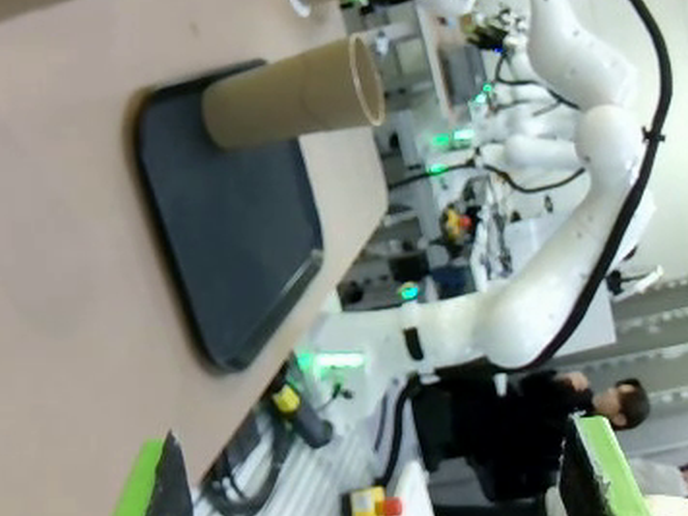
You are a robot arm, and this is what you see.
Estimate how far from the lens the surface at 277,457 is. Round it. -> 100 centimetres.
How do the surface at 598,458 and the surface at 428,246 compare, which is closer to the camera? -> The surface at 598,458.
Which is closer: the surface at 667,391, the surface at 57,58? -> The surface at 57,58.
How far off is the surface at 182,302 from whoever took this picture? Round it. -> 57 centimetres.
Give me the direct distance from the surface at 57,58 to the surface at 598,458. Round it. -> 46 centimetres.
